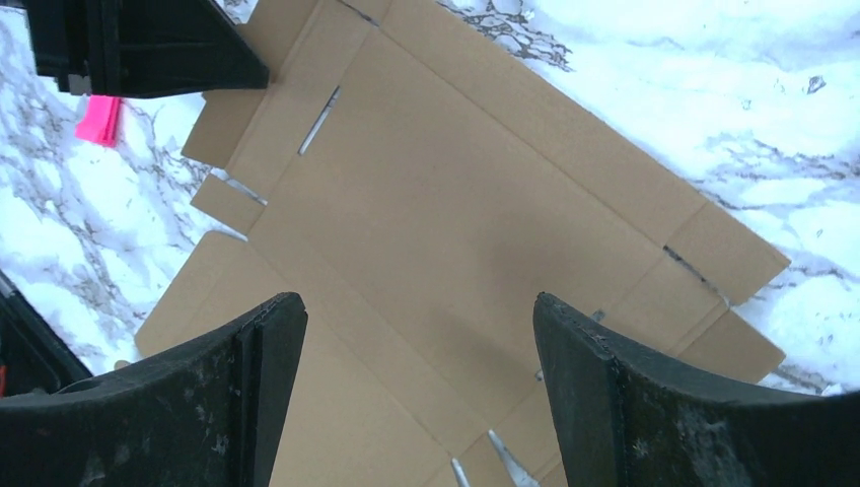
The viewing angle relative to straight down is 21°.
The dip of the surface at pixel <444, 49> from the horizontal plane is 0°.
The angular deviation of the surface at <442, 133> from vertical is 90°.
